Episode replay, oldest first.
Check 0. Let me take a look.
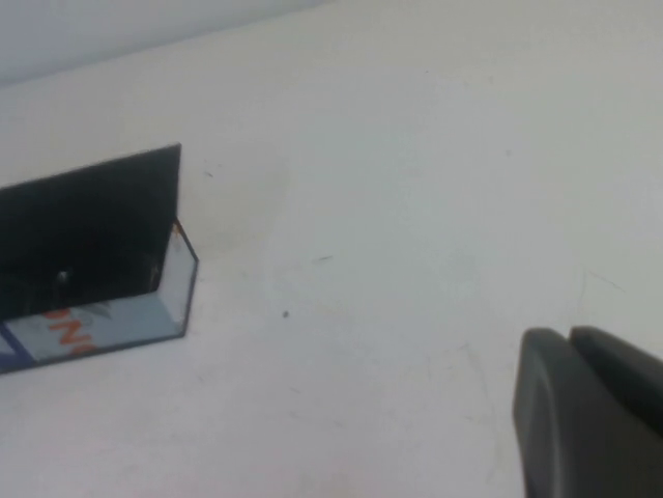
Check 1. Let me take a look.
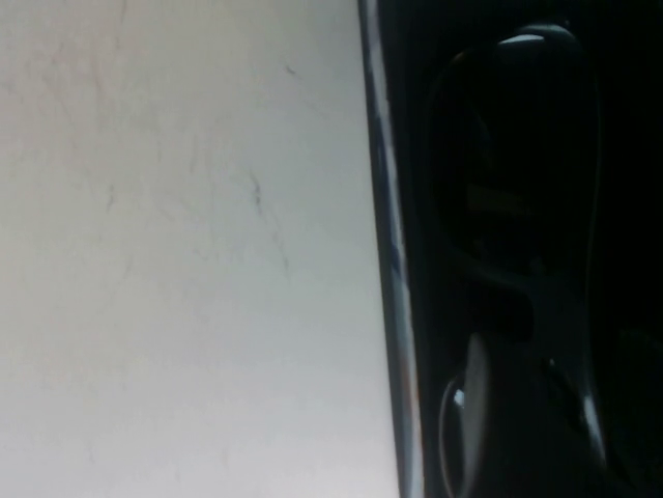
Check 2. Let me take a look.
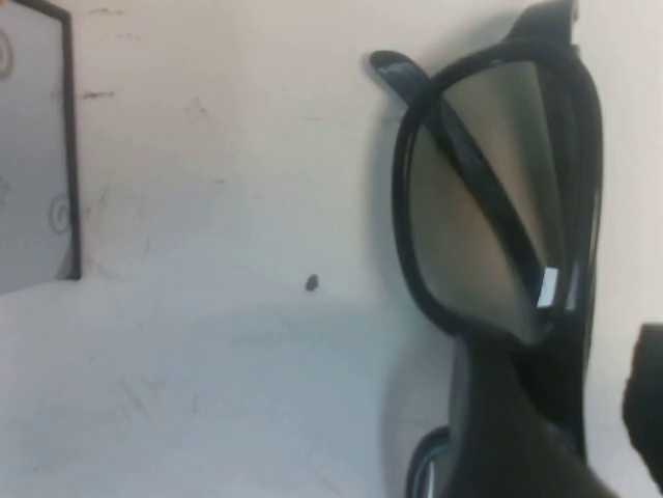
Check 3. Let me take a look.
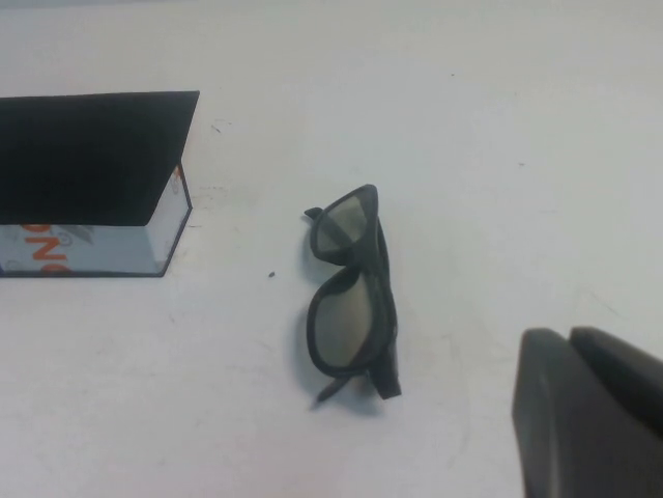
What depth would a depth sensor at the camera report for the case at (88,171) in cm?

36.3 cm

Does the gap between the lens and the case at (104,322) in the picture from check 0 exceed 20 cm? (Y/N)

Y

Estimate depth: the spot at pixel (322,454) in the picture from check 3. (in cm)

26.1 cm

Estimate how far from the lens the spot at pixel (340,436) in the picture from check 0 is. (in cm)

28.4 cm

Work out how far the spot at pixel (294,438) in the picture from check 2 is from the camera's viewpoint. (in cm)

16.8 cm

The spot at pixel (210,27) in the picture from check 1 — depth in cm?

17.1 cm

